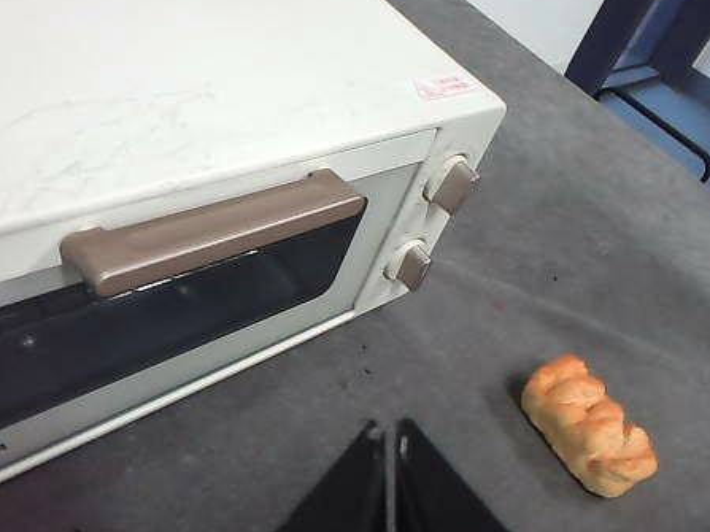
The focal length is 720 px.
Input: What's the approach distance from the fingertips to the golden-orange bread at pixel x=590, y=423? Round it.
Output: about 0.33 m
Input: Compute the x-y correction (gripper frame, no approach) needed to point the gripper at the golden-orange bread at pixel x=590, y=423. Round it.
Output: right: 0.14 m, down: 0.21 m
